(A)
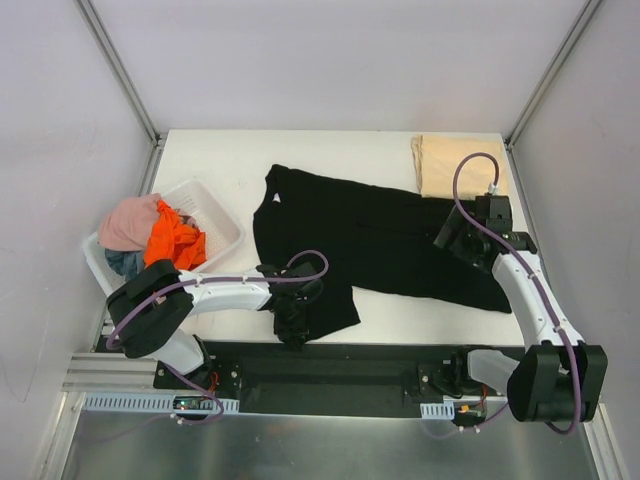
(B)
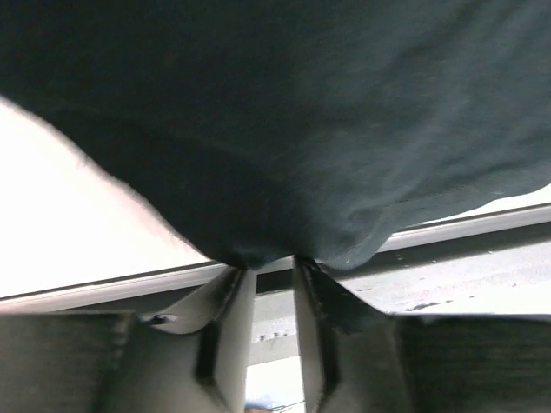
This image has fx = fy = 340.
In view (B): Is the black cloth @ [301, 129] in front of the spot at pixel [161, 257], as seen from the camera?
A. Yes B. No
A

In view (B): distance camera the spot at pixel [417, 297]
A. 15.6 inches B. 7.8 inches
B

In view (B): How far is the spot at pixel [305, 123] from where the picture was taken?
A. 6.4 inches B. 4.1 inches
B

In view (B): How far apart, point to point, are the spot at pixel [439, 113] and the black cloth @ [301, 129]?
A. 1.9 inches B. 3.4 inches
A

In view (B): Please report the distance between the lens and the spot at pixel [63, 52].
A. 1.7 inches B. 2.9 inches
B

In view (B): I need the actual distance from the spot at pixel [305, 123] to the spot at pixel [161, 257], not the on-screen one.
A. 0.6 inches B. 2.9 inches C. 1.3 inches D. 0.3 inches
B

